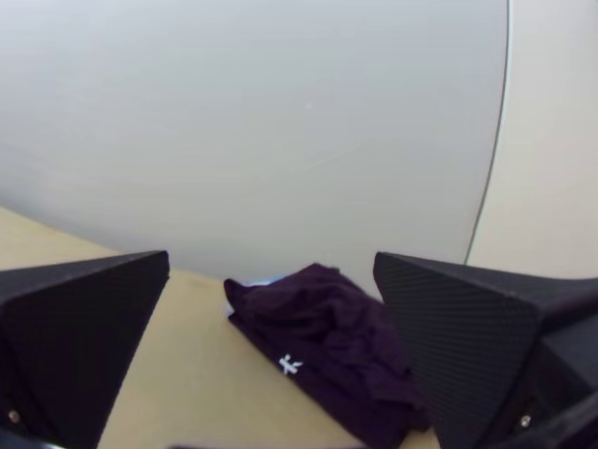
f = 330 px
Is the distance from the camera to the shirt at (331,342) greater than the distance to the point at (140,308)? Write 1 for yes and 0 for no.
1
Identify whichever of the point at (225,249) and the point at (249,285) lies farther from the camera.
the point at (225,249)
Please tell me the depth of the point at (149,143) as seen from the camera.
~55.5 centimetres
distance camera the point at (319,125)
~61.6 centimetres
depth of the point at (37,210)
~52.4 centimetres
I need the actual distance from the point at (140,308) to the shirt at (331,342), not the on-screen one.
~27.8 centimetres
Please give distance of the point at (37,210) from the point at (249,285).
~47.8 centimetres
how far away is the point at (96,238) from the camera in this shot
~56.4 centimetres
